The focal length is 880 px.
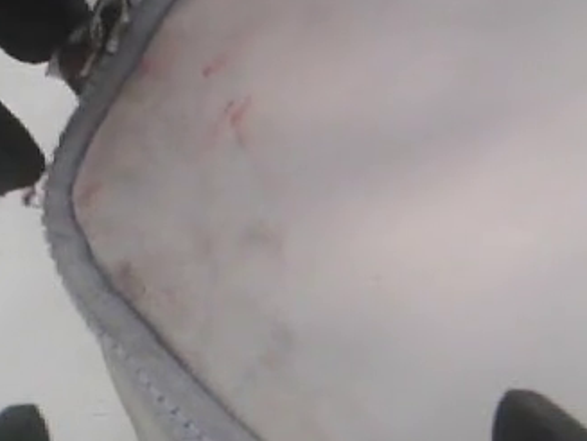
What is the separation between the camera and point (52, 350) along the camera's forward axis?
0.908 feet

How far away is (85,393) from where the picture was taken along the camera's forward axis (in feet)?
0.89

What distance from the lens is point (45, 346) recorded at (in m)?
0.28

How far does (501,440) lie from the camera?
0.11 m

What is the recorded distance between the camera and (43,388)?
0.28m

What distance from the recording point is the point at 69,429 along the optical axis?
27.1 centimetres

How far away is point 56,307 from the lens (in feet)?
0.92
